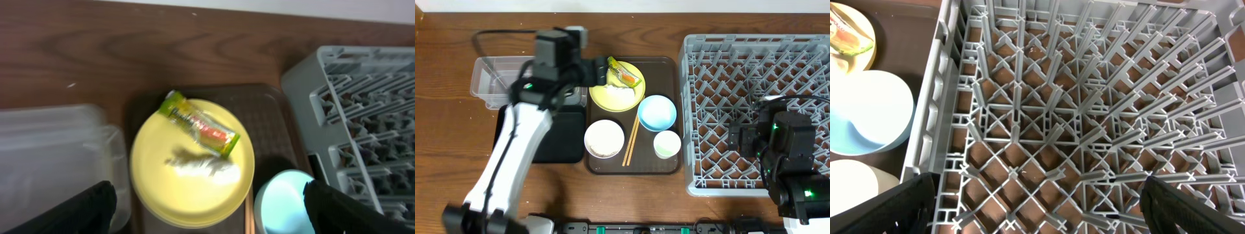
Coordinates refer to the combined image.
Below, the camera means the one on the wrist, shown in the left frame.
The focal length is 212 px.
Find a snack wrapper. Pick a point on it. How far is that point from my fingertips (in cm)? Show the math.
Where the fingertips would meet: at (206, 191), depth ≈ 9.5 cm
Snack wrapper: at (200, 125), depth ≈ 33.2 cm
Forward = object depth − fingertip depth = 33.2 − 9.5 = 23.7 cm
Right of the fingertips ≈ -1.3 cm
Down from the fingertips ≈ -2.2 cm
Distance = √(forward² + right² + down²) = √(23.7² + (-1.3)² + (-2.2)²) = 23.8 cm
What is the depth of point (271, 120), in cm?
39.3
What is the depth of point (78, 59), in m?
0.330
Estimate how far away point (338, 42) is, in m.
0.532
